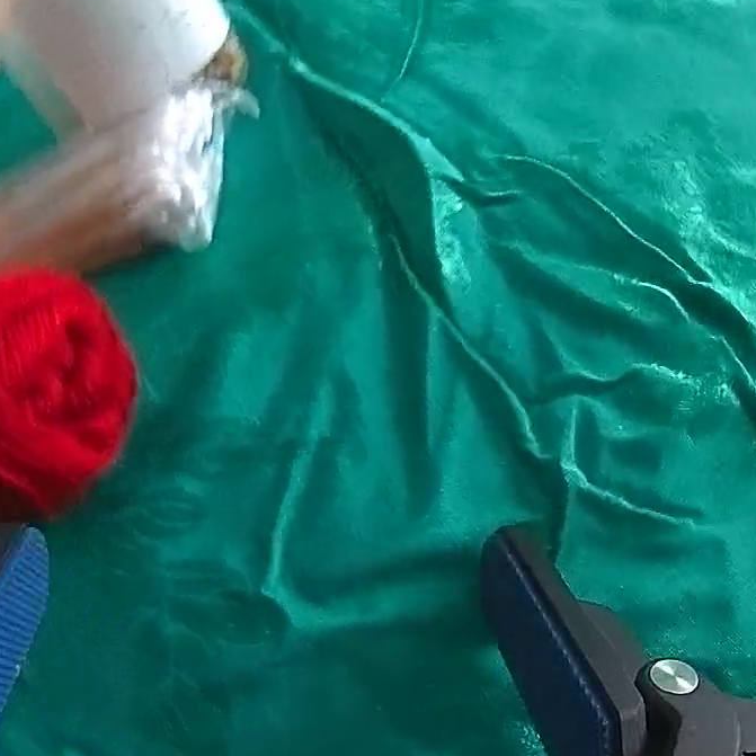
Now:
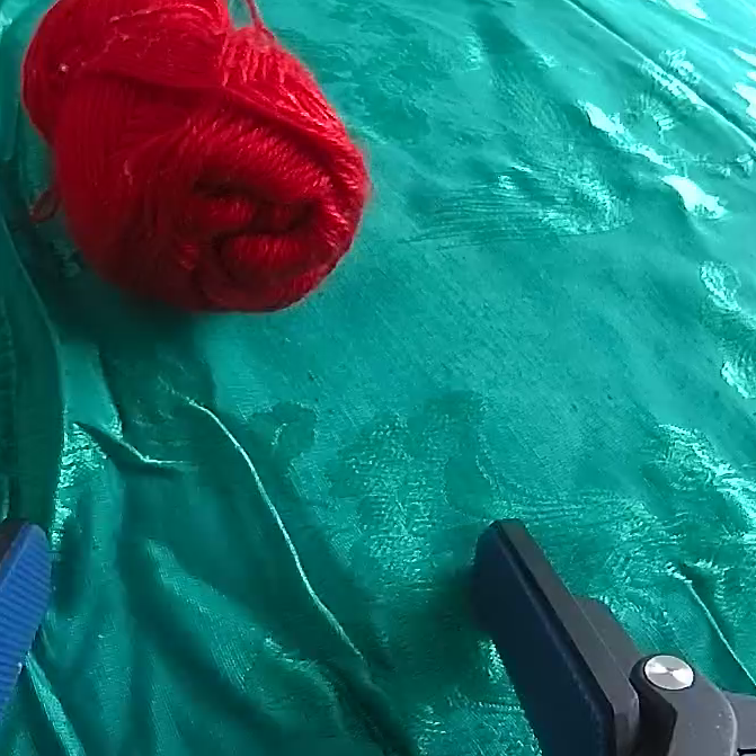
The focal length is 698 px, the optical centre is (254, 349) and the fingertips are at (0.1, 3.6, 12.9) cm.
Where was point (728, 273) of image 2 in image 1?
out of view
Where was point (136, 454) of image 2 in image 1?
[485, 192]
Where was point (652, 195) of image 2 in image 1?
out of view
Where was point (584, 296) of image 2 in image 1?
out of view
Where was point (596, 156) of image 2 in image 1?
out of view
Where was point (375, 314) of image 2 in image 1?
[617, 81]
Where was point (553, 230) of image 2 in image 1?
[718, 5]
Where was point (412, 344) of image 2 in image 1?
[647, 94]
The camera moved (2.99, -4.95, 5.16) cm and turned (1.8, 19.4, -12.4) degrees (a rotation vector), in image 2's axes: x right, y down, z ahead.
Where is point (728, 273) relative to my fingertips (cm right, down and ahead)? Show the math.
In image 1: out of view, so can't triangulate
Depth ≈ 16.5 cm
Right of the camera ≈ 13.6 cm
Down from the camera ≈ -2.2 cm
From the fingertips = (right, down, depth) − fingertips = (13.6, -2.2, 16.5) − (0.1, 3.6, 12.9) = (13.5, -5.8, 3.6) cm
Is that point where the fingertips would close? no
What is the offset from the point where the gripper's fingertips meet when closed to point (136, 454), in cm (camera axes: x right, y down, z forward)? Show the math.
In image 1: (485, 192)
Lens distortion: significant, but it mostly cancels in the depth
With the camera's turn undone = (485, 192) rotated by (-1.8, -19.4, 12.4) degrees = (266, 248)
Shift in y = 248 − 454 = -206 px
Pixels from centre = 248 − 349 = -101 px
Depth = (focal length × move down − pixels from centre × move ahead) / shift = (698 × (-4.95) − (-101) × 5.16) / (-206) = (-3455.1 − (-521.16)) / (-206) = -2933.94 / (-206) = 14.2 cm
Right of the camera = (x − centre x) × depth / focal length = (136 − 254) × 14.2 / 698 = -2.4 cm
Down from the camera = (y − centre y) × depth / focal length = (454 − 349) × 14.2 / 698 = 2.1 cm
From the fingertips = (right, down, depth) − fingertips = (-2.4, 2.1, 14.2) − (0.1, 3.6, 12.9) = (-2.5, -1.5, 1.3) cm
Is that point where the fingertips would close? no
